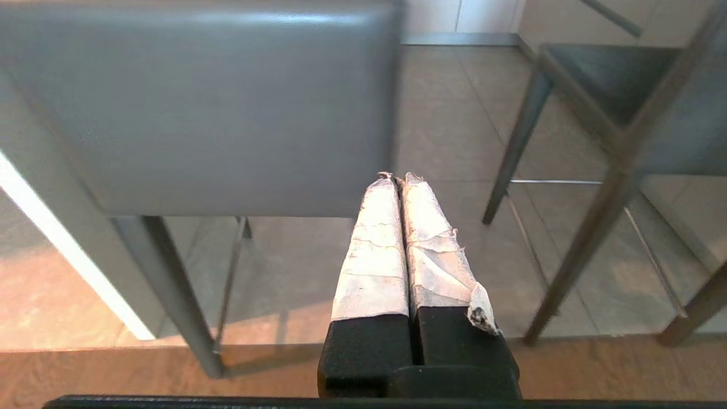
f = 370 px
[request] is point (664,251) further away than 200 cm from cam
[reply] no
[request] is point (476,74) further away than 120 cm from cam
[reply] yes
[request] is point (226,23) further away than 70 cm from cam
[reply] no
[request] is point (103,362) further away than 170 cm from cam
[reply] no
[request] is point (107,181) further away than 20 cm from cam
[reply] yes
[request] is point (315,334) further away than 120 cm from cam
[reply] no
